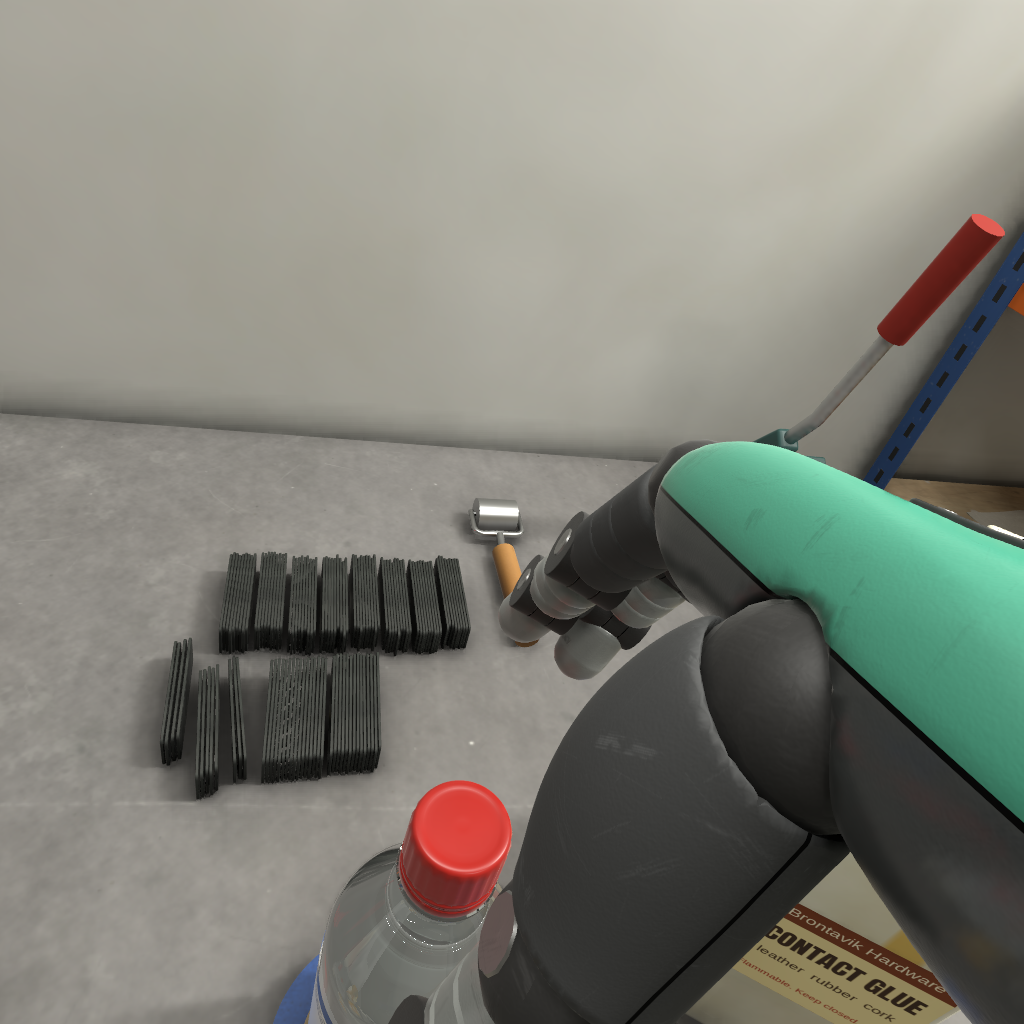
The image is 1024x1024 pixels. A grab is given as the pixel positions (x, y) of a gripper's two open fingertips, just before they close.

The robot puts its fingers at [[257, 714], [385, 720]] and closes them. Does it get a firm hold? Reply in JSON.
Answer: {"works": true}

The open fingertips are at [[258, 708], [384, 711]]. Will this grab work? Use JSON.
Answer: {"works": true}

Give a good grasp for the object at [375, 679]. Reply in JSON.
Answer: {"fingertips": [[256, 721], [385, 719]]}

